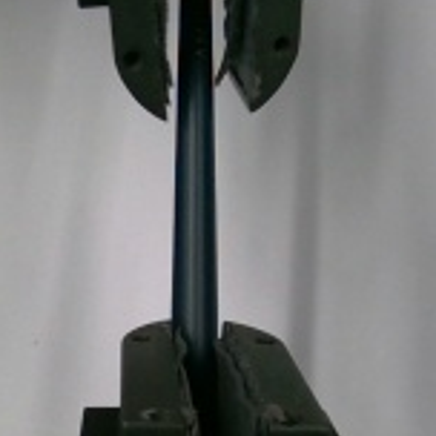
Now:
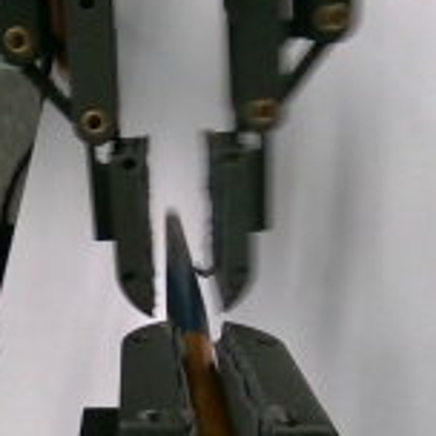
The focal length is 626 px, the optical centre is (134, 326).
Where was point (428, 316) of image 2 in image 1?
[432, 219]
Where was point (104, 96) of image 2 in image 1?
moved
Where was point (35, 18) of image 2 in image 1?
moved
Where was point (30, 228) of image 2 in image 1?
out of view
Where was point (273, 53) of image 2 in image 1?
moved
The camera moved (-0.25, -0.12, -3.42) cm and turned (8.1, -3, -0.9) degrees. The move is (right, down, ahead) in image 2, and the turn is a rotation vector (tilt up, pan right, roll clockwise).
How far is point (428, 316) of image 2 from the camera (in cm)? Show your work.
Same point in image 1: (432, 219)
Lens distortion: small
Without the rotation = (432, 219) rotated by (-8.1, 3, 0.9) degrees = (470, 312)
Shift in x = 470 - 428 = 42 px
Pixels from centre = 470 - 134 = 336 px
Depth = (focal length * move right - pixels from centre * move ahead) / shift = (626 * (-0.25) - 336 * (-3.42)) / 42 = (-156.5 - (-1149.12)) / 42 = 992.62 / 42 = 23.6 cm
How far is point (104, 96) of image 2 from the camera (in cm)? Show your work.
Same point in image 1: it moved, so can't triangulate
Depth by eye: about 13.4 cm
